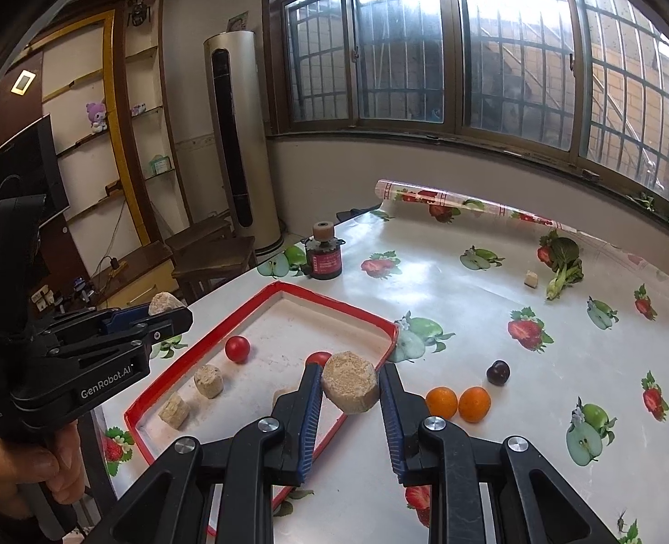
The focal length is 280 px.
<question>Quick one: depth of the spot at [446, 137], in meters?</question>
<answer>Approx. 1.202 meters.</answer>
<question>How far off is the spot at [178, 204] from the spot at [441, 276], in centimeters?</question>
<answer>Approx. 200.7 centimeters.</answer>
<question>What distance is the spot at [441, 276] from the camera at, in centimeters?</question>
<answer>Approx. 44.4 centimeters.</answer>
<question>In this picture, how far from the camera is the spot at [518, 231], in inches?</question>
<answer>Approx. 19.6 inches.</answer>
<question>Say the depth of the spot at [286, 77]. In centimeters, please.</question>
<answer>Approx. 174.8 centimeters.</answer>
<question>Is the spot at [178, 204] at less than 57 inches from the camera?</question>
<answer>No.</answer>
